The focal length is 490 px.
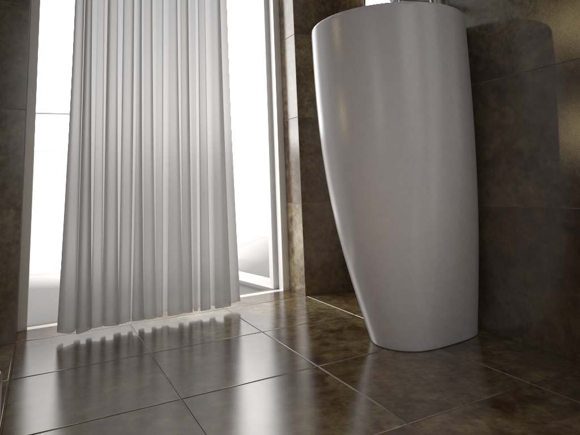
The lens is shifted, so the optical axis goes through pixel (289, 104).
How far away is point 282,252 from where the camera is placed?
6.77ft

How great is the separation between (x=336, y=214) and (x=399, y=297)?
0.27 meters

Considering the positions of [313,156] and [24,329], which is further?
[313,156]

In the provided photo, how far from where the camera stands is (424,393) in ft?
3.34

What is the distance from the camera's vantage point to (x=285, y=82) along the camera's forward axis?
215 centimetres

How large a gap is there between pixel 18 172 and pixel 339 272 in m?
1.25

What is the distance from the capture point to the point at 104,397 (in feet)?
3.50

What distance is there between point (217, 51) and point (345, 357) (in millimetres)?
1125

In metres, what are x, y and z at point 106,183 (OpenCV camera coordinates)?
(-0.60, 0.26, 1.61)

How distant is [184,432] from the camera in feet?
2.95

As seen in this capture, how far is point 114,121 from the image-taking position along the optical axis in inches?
64.9

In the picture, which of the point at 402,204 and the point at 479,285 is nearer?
the point at 402,204

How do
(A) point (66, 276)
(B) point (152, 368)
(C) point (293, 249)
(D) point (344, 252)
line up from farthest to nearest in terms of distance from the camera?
(C) point (293, 249), (A) point (66, 276), (D) point (344, 252), (B) point (152, 368)

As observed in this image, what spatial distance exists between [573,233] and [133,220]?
1.31 meters

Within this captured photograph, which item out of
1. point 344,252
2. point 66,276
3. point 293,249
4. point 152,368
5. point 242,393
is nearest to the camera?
point 242,393

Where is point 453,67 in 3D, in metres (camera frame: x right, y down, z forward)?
(0.43, -0.10, 1.30)

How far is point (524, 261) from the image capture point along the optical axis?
130cm

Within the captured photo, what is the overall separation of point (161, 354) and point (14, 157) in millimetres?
768

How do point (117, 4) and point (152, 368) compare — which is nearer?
point (152, 368)

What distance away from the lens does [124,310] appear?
158 centimetres

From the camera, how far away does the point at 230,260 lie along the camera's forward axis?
5.92 ft

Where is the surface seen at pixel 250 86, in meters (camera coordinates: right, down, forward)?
(-0.19, -0.09, 2.36)

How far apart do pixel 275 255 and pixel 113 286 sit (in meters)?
0.75
